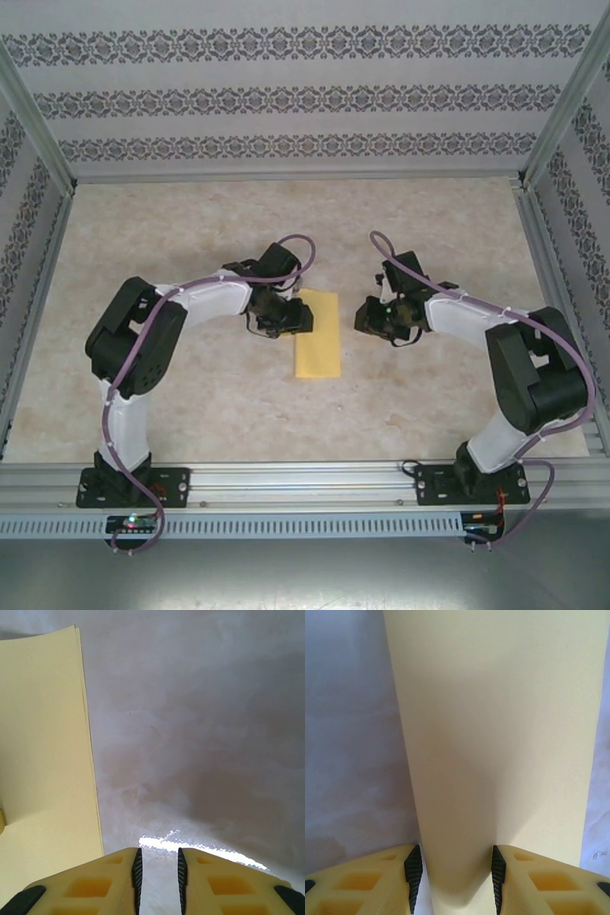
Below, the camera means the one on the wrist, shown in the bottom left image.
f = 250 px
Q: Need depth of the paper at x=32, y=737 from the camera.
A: 14.3 cm from the camera.
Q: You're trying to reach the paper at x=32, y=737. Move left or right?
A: Pretty sure it's left.
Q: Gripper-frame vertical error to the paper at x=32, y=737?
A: Just 2.5 cm up.
